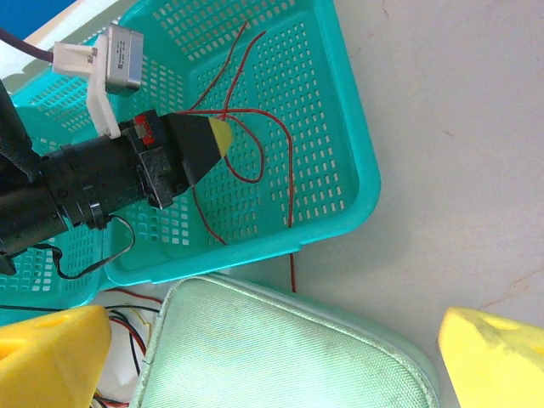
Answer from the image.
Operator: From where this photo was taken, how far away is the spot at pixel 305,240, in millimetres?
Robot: 228
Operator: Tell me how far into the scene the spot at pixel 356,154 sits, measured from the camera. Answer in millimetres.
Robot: 229
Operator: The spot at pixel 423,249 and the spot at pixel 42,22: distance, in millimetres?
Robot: 581
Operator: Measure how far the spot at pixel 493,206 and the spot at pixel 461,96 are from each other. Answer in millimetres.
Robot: 108
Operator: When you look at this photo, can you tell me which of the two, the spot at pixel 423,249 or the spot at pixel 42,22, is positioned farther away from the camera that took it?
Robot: spot at pixel 42,22
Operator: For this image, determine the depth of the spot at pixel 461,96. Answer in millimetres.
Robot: 307
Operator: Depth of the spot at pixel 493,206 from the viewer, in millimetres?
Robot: 273
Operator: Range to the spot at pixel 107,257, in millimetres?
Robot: 300
